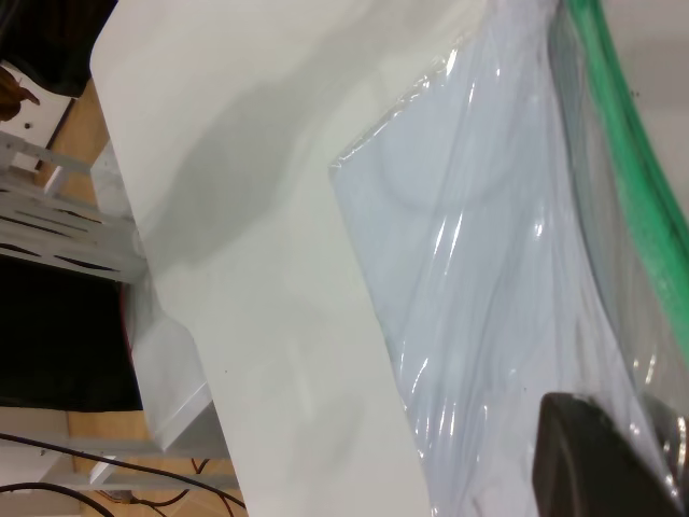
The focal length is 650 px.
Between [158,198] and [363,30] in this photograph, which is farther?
[158,198]

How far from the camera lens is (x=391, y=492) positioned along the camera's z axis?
34.0 centimetres

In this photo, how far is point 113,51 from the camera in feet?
2.453

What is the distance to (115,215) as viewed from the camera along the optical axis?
3.829ft

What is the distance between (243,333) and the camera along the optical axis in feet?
1.507

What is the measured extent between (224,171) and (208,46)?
139 mm

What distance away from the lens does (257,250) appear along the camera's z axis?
469mm

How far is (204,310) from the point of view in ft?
1.645

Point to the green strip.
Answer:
[631, 184]

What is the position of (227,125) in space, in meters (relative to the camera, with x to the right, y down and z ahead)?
(-0.091, -0.114, 0.536)

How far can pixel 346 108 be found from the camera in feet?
1.422

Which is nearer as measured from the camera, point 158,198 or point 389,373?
point 389,373

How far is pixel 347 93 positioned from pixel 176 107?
0.769 ft

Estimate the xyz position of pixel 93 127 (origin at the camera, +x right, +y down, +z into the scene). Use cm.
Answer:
(-96.5, -53.7, 259.4)

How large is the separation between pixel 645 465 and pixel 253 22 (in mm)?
503

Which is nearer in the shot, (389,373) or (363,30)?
(389,373)

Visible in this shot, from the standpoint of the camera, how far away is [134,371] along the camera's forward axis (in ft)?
4.007

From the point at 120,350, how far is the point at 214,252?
2.518 ft
